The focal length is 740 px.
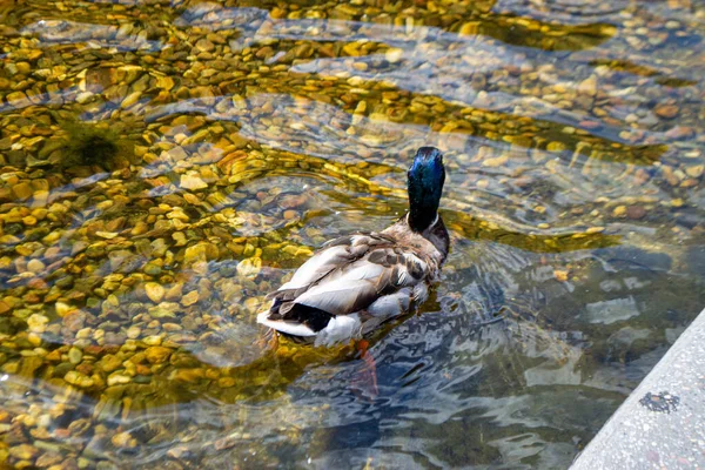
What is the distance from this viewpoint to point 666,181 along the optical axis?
18.5 feet

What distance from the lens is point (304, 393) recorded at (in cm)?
434

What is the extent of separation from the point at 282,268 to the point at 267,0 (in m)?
3.36

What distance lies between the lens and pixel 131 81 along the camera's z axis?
6344 mm

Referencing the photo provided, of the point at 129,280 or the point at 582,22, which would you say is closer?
the point at 129,280

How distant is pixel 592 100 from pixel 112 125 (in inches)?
158

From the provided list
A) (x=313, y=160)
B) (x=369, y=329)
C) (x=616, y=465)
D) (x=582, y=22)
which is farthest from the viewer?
(x=582, y=22)

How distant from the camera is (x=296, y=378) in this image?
4.45 metres

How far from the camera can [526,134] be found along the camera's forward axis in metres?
6.05

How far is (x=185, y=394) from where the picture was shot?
4.27 m

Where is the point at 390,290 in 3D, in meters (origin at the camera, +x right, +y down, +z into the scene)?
(0.24, 0.35, 4.69)

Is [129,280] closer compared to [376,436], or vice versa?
[376,436]

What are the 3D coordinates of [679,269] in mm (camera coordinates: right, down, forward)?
(2175, 230, 4945)

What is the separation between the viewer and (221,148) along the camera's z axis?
5.89 metres

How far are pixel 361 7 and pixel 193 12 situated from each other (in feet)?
5.27

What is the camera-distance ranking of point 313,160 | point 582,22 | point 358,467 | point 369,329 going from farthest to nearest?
point 582,22
point 313,160
point 369,329
point 358,467

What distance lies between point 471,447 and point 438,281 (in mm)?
1408

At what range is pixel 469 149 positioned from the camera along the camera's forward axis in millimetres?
5980

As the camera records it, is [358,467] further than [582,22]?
No

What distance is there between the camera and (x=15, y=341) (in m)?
4.49

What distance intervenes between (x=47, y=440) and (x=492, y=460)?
2.38 m

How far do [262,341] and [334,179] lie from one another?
158 centimetres

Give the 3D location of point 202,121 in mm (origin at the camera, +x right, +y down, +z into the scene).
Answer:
(-1226, -928, 6090)
